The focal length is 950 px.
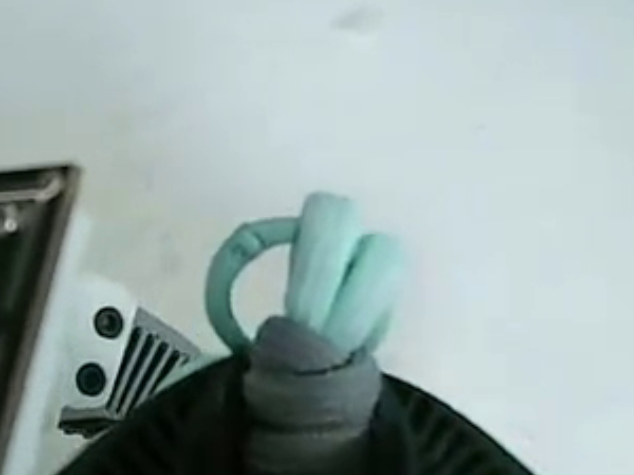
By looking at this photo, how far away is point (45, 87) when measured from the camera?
1.051 ft

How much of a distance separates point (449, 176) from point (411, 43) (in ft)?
0.18

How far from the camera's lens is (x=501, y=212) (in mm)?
359

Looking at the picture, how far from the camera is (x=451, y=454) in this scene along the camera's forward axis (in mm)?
116

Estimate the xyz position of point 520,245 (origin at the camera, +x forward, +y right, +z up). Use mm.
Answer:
(357, 77, -3)

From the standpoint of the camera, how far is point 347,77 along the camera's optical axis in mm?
358

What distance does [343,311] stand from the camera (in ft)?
0.41

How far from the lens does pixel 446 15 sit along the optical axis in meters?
0.38

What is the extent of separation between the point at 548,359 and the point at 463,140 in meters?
0.09

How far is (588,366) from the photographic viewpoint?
348 mm

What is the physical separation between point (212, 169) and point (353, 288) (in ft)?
0.69

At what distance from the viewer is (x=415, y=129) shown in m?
0.36

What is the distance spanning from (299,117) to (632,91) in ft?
0.49

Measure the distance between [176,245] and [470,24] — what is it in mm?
155

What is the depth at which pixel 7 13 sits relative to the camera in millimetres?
325

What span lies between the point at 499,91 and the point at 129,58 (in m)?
0.14

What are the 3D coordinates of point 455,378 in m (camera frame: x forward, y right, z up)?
(0.330, 0.048, -0.050)

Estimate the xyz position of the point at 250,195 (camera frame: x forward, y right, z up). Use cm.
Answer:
(33.0, -2.3, 1.5)
